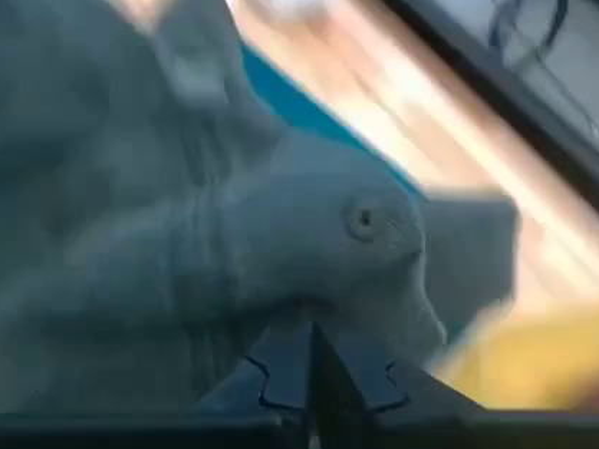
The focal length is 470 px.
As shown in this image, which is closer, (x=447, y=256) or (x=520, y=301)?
(x=447, y=256)

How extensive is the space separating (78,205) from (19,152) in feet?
0.082

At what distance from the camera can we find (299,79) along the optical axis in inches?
12.48

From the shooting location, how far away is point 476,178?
0.967ft

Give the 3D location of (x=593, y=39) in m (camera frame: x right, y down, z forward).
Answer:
(1.035, -0.652, 1.731)

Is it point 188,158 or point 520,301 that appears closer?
point 188,158

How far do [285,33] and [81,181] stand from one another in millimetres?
243

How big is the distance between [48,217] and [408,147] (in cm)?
22.4

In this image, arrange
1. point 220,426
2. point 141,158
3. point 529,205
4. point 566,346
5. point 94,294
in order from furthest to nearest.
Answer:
point 529,205
point 566,346
point 141,158
point 94,294
point 220,426

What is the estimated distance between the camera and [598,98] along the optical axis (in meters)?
1.558

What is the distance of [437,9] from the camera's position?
35.4 cm

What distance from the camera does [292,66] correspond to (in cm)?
32.2

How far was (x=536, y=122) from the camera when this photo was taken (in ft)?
1.012

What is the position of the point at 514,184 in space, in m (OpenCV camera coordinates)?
(0.132, -0.025, 0.297)

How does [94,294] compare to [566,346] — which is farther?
[566,346]

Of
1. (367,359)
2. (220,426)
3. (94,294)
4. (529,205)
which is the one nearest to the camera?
(220,426)

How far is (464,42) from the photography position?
1.113ft

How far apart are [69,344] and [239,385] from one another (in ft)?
0.256

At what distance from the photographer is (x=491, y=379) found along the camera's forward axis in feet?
0.726

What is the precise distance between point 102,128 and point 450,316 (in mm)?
118

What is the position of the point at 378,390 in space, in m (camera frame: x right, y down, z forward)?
(0.011, 0.023, 0.065)

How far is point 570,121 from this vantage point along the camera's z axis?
31.0 centimetres

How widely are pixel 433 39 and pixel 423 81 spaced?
4.0 centimetres
